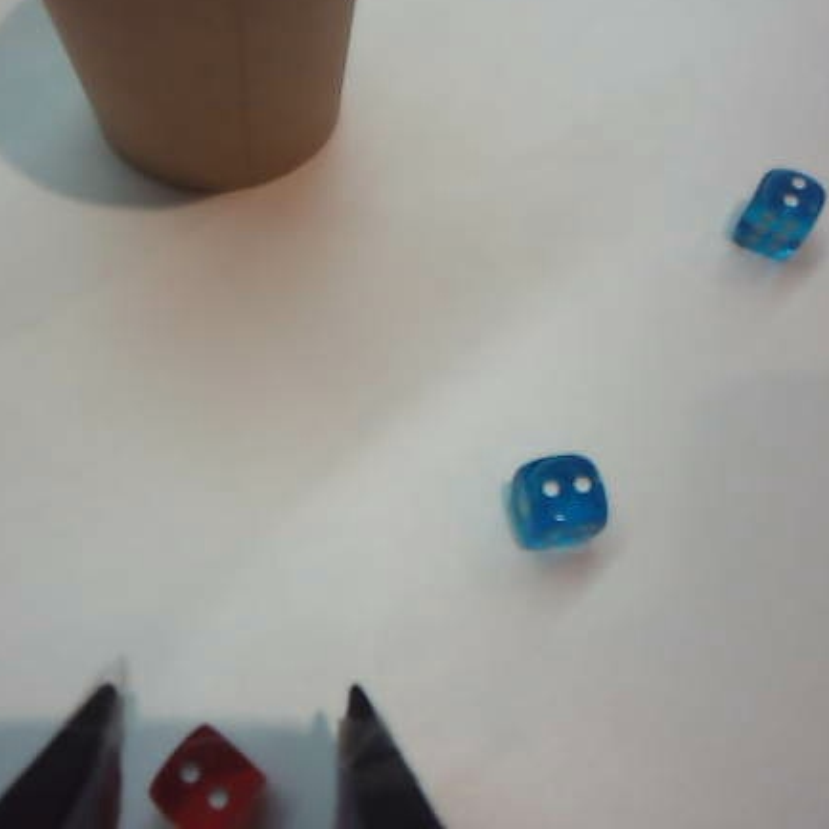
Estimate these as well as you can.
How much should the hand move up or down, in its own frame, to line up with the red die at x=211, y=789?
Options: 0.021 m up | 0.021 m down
0.021 m down
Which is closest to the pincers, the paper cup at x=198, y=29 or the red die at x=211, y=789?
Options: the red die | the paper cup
the red die
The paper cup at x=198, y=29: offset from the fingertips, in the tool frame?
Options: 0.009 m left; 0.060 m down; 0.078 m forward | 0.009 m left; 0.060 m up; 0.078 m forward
0.009 m left; 0.060 m up; 0.078 m forward
